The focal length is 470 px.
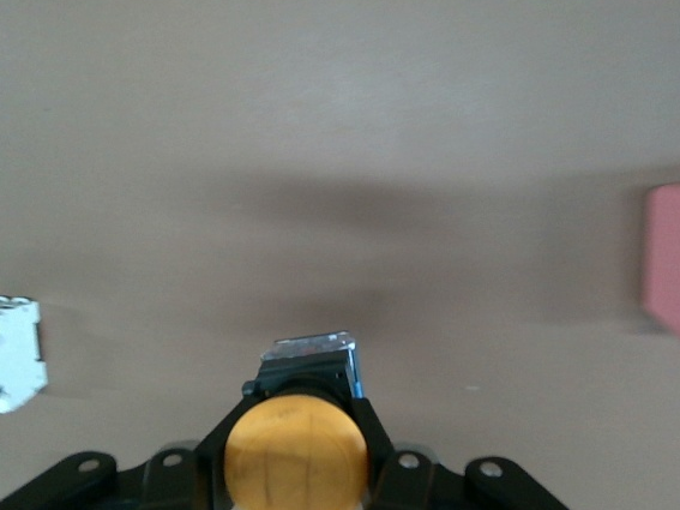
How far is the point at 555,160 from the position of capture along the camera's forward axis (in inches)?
12.65

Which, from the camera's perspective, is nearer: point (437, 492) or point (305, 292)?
point (437, 492)

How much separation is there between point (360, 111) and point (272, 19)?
84mm

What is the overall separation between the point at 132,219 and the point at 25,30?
0.15m

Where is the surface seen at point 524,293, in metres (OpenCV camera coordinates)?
(0.137, 0.029, 0.344)

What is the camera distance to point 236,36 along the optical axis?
0.31m

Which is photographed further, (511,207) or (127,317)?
(127,317)

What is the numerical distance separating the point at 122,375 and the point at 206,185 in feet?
0.57

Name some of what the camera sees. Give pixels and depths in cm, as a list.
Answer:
- yellow button [296, 465]: 12.1 cm

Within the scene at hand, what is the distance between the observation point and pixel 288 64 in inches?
12.44

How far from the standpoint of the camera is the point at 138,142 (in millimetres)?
334

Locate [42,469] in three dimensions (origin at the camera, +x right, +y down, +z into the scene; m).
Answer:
(-0.261, 0.189, 0.403)

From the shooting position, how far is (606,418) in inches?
14.31

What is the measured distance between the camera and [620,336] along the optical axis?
13.69 inches

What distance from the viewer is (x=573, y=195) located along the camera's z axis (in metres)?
0.33

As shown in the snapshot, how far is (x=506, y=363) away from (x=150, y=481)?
1.012 ft

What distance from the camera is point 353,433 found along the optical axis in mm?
124

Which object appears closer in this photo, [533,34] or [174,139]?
[533,34]
